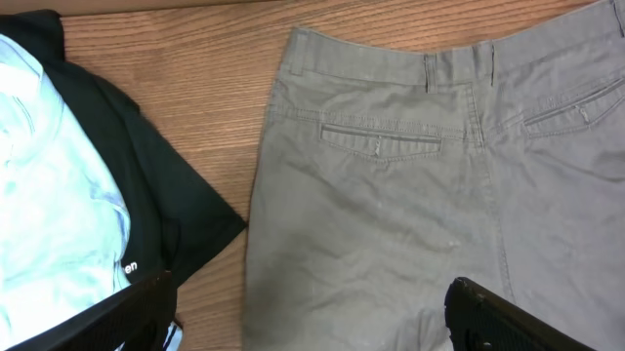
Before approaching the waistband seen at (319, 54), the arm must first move 0.7 centimetres to the right and 3.8 centimetres up.
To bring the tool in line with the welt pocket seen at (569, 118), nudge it right.
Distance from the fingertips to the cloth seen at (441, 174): 30.4 centimetres.
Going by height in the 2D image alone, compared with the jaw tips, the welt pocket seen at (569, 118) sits higher.
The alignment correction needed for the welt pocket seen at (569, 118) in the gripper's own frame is 30.2 centimetres to the right and 2.9 centimetres down.
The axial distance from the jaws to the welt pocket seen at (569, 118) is 29.2 centimetres.
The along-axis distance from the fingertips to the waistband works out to 31.6 centimetres.
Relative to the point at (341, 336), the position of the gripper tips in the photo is higher.
